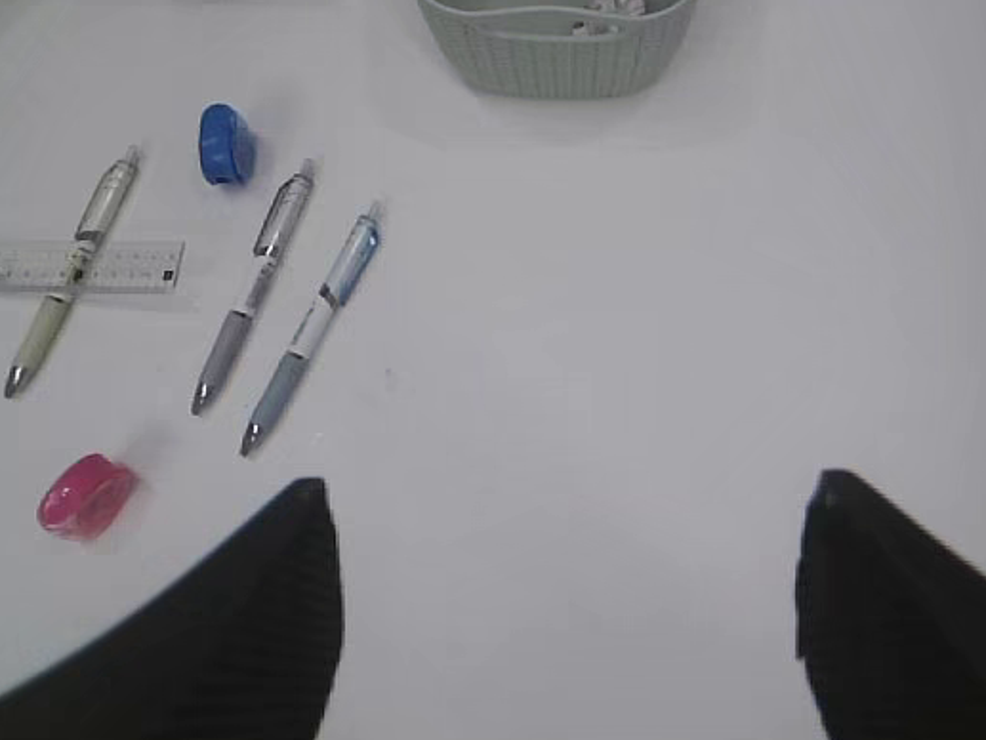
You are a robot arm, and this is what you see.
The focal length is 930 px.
Which side of the image, left or right, is farther from the pink sharpener?
Options: right | left
=> right
If the two vertical halves of the frame changed places, would the pink sharpener be found to the right of the centre line?
Options: yes | no
=> yes
